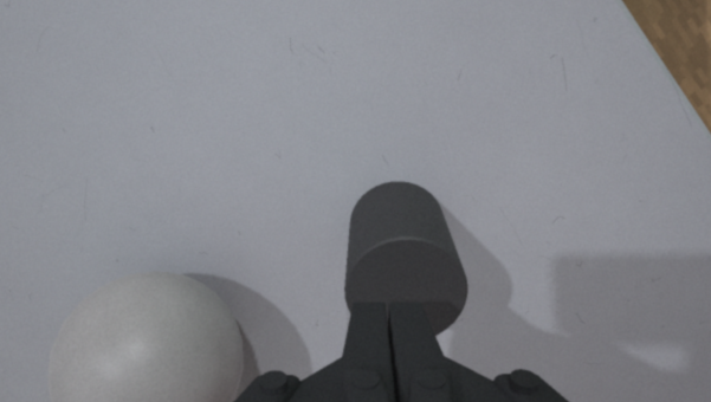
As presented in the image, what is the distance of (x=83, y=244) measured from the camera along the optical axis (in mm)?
175

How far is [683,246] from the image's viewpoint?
170 mm

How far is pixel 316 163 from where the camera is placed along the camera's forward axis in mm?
163

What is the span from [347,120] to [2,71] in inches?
4.19

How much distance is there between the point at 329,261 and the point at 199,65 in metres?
0.076

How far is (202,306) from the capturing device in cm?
14.9

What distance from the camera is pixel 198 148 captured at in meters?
0.162

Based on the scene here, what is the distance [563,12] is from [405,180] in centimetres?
6.6

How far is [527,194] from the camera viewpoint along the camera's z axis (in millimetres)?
165

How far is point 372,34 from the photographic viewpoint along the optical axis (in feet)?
0.487

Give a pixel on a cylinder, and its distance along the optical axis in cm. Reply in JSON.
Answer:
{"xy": [404, 253], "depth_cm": 12.5}

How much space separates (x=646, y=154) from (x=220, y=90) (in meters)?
0.133

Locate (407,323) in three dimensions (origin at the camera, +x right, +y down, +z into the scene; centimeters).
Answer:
(1.1, 2.5, 10.3)

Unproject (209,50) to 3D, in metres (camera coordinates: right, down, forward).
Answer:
(-0.043, -0.045, 0.151)

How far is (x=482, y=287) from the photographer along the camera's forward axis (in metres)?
0.177
